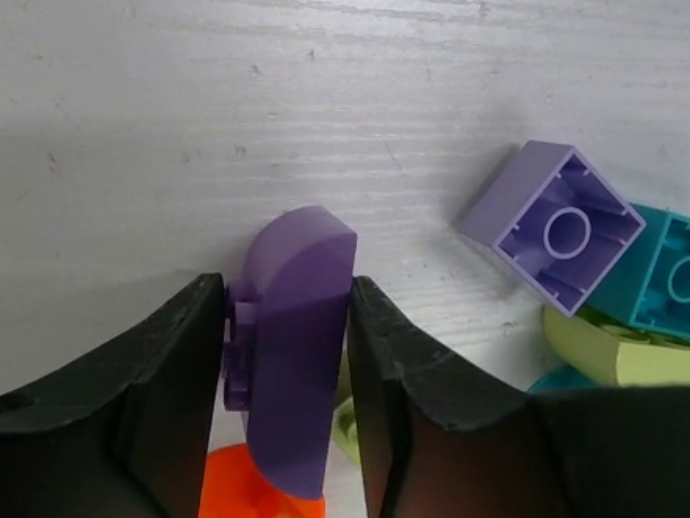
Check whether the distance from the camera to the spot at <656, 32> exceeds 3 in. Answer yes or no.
yes

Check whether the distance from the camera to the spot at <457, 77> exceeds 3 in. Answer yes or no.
yes

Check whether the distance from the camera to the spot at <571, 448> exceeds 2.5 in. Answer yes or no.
no

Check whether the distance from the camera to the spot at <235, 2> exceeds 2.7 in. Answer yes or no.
yes

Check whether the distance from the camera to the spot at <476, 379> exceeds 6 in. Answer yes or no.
no

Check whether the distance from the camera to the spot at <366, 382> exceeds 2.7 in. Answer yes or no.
yes

